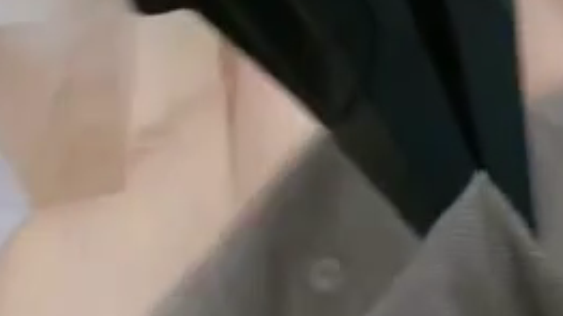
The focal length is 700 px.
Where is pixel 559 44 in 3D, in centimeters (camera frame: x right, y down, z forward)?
(13.8, -5.7, 33.6)

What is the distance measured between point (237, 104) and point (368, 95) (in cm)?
25.1

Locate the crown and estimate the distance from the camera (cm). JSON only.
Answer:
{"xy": [454, 314], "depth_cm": 9.7}

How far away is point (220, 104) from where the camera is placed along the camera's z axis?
13.73 inches

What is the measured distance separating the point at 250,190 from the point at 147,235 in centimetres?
4.6

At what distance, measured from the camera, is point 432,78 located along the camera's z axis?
0.328 feet

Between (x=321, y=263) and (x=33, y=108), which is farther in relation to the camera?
(x=33, y=108)

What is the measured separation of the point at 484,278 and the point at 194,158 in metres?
0.24

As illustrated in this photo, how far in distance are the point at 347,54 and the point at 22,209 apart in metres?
0.26

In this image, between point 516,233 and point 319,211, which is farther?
point 319,211

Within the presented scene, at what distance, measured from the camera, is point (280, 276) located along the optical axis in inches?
5.14

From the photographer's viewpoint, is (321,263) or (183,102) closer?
(321,263)

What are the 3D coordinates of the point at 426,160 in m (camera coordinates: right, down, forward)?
(0.021, 0.000, 0.099)

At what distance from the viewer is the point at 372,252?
0.13 m

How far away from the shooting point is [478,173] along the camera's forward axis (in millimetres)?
100

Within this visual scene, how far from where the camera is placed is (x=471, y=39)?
0.328 feet

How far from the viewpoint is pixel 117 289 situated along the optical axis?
0.916 feet

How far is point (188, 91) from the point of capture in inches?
14.24
